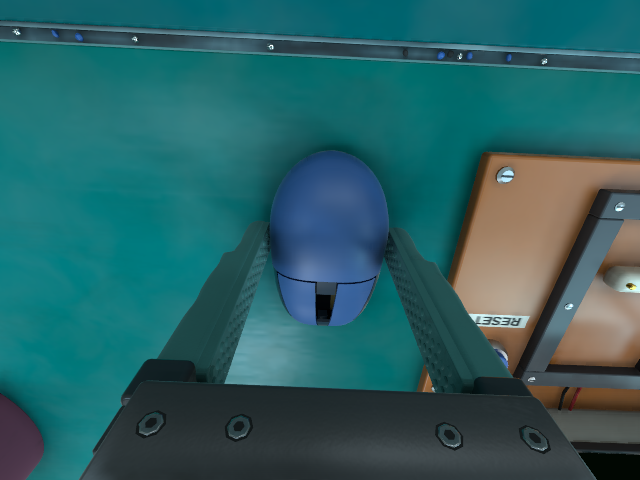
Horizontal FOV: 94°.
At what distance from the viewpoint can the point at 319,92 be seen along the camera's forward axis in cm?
14.7

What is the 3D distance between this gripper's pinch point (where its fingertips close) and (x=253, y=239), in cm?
4.5

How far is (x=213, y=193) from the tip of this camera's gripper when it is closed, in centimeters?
7.0

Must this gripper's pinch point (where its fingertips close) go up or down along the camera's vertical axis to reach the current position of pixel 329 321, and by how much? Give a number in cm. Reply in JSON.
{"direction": "down", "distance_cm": 5.1}

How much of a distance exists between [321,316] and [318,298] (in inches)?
0.46

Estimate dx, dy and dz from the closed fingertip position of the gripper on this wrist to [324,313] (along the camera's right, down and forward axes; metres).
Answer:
(-0.001, 0.049, 0.025)

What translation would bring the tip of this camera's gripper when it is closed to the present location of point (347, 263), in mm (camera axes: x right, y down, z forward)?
(9, 13, -24)

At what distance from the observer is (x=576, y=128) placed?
0.153 metres

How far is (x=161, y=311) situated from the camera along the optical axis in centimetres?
20.7

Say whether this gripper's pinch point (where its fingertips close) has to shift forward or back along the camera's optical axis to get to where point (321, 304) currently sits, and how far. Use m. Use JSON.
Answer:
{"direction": "forward", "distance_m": 0.029}

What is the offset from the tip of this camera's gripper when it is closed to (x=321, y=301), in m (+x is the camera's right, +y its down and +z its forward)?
(-0.003, 0.042, 0.028)

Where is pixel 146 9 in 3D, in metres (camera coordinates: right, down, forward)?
(-0.077, -0.103, 0.133)

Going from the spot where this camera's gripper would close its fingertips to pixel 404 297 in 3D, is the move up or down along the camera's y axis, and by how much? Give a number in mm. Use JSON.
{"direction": "down", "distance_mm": 26}

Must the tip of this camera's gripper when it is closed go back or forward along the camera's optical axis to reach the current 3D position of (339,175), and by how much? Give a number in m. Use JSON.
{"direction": "back", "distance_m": 0.033}

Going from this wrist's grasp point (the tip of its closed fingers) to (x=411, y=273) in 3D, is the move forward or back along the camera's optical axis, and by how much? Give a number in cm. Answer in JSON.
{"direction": "back", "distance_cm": 4.6}

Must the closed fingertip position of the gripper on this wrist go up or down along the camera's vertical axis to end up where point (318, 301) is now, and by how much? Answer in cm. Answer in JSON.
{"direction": "down", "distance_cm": 4.2}

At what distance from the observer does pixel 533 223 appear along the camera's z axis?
0.165 m

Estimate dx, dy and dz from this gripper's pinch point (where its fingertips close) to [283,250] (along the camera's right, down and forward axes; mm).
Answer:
(-22, 6, -22)
